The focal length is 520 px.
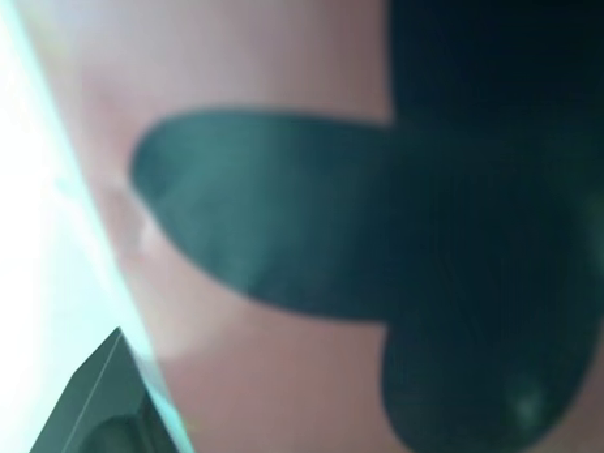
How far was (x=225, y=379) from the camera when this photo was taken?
2.83 inches

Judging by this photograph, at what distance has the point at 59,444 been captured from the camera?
0.213 ft

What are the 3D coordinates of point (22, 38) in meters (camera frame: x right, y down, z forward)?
(-0.033, -0.022, 0.063)

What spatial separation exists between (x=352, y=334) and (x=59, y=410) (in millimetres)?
40

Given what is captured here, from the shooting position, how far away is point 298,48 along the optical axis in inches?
1.99

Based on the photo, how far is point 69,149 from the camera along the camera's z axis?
0.067 metres

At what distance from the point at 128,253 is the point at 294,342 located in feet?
0.082

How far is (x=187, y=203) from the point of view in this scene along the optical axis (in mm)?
61

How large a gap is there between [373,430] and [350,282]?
0.025 m

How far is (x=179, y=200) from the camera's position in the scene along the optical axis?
6.1 cm

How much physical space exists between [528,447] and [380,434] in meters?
0.021

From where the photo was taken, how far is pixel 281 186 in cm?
5.7

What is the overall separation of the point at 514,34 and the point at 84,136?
0.163ft

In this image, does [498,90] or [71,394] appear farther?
[71,394]

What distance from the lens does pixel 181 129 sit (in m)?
0.057

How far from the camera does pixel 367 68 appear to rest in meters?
0.050

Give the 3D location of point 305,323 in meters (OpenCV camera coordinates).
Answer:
(0.001, 0.012, 0.064)

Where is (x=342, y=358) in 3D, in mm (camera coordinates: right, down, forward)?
(5, 17, 65)
